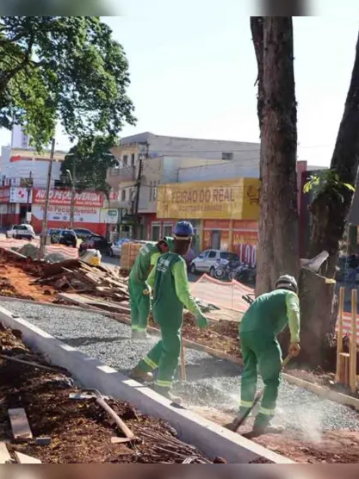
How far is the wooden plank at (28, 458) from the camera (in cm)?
514.5
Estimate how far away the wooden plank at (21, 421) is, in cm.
632.0
